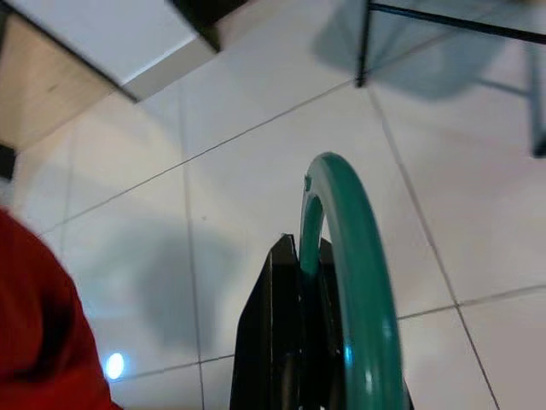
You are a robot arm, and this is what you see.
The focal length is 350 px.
**Question:** Of point (x=212, y=295) and point (x=140, y=73), which sits deeper in the scene?
**Answer:** Point (x=140, y=73).

**Question:** When you look at this photo, can you tell me which of the two, point (x=331, y=354) or point (x=490, y=332), is positioned farther away from the camera that took it?
**Answer:** Point (x=490, y=332).

**Question:** Between point (x=522, y=284) and point (x=331, y=354), how far is it?
**Answer:** 61.7 cm.

